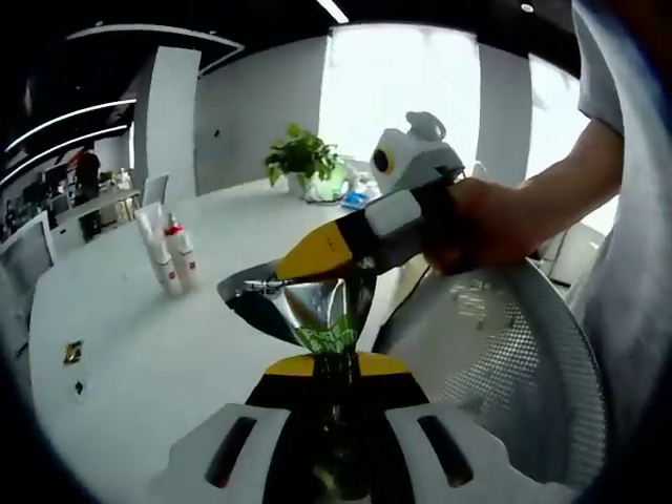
(1) how far pixel (x=184, y=135) from the red-capped white bottle at (x=181, y=252)
Use m.
Solution: 2.86 m
(2) Give me the depth of the white tube at (x=156, y=246). Use m.
Solution: 0.31 m
(3) depth from camera for pixel (x=172, y=189)
Use m.
Solution: 2.21 m
